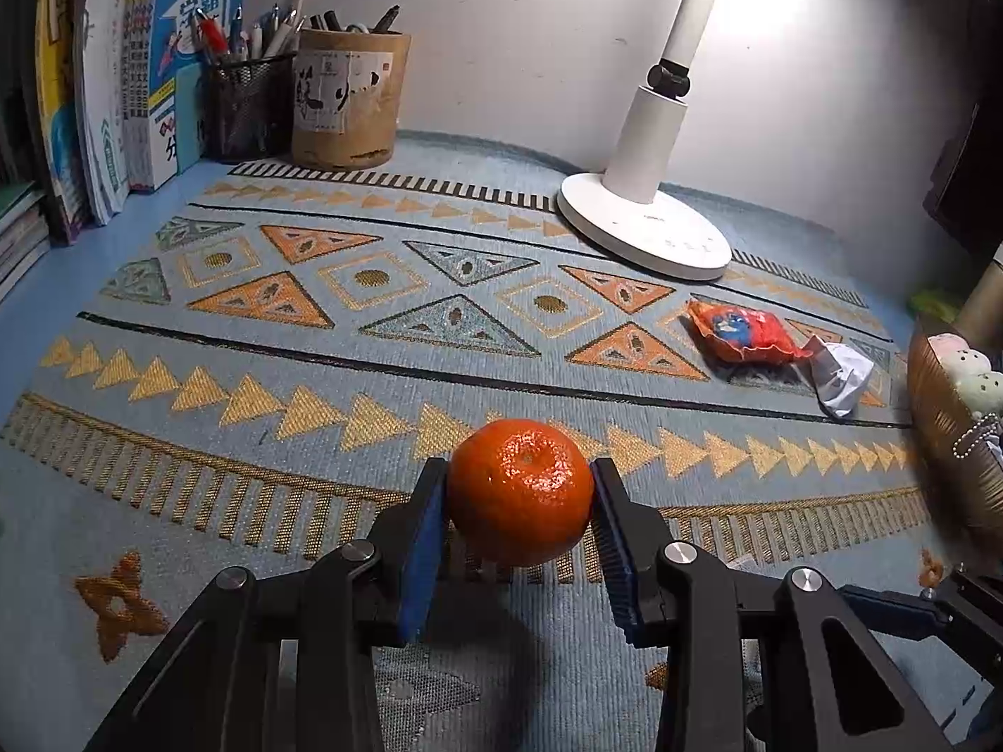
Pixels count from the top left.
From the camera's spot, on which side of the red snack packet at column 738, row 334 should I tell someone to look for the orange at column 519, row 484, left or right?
left
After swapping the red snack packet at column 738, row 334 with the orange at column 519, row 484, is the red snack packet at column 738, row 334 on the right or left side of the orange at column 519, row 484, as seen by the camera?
left
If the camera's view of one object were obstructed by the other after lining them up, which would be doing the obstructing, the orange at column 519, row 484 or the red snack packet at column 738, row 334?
the orange
